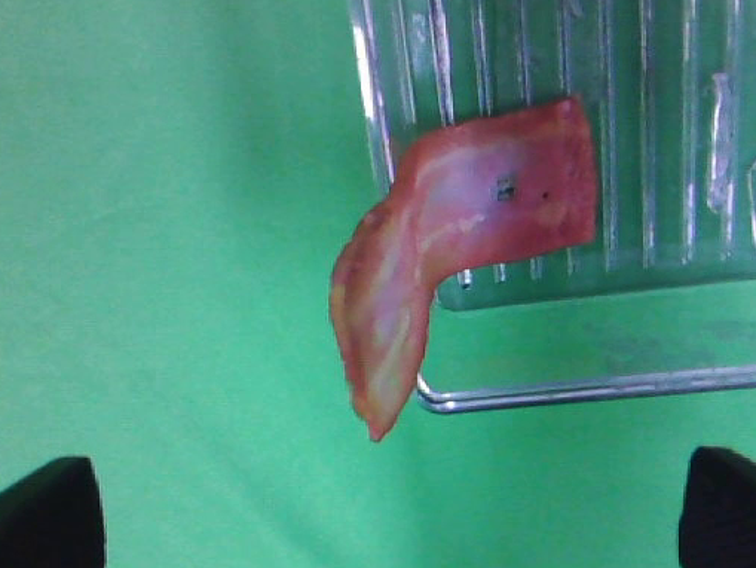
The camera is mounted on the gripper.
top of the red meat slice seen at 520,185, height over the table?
89 mm

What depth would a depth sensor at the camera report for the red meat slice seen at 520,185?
210 mm

